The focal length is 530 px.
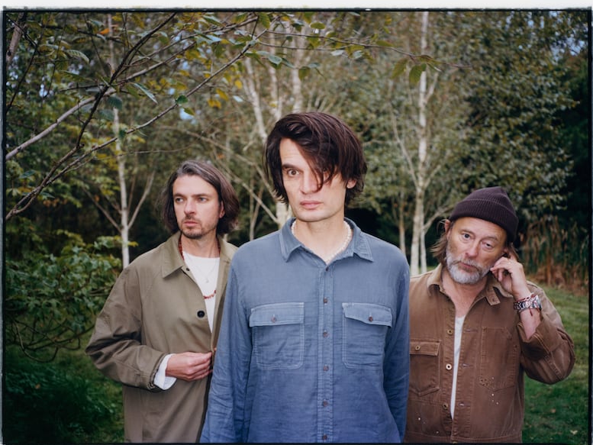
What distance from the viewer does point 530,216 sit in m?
4.19

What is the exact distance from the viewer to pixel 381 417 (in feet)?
7.24

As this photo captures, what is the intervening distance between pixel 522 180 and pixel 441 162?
114 cm

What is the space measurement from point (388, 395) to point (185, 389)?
92 centimetres

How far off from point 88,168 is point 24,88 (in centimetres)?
302

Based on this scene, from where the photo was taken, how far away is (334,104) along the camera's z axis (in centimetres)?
746

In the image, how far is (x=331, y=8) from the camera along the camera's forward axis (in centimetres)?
262

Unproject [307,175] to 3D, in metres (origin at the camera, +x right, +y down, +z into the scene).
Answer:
(0.05, -0.20, 2.26)

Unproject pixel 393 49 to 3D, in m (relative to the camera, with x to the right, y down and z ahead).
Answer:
(0.47, -0.85, 2.58)

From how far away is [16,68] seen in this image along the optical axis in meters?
3.29

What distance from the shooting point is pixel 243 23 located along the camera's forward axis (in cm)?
267

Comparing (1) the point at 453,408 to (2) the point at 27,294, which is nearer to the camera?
(1) the point at 453,408

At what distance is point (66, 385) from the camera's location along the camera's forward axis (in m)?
3.52

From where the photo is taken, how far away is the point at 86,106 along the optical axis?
10.2ft

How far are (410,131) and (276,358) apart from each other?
5249mm

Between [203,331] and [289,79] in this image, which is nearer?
[203,331]

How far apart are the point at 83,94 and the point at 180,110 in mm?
3949

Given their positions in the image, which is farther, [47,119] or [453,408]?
[47,119]

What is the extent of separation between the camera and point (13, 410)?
3.03m

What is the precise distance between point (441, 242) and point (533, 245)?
1.64 m

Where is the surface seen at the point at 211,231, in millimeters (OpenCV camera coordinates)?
(-412, 44, 2553)

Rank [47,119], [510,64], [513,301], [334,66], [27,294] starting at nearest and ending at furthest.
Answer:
[513,301] < [27,294] < [47,119] < [510,64] < [334,66]

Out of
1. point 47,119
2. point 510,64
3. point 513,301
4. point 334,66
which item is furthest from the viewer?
point 334,66
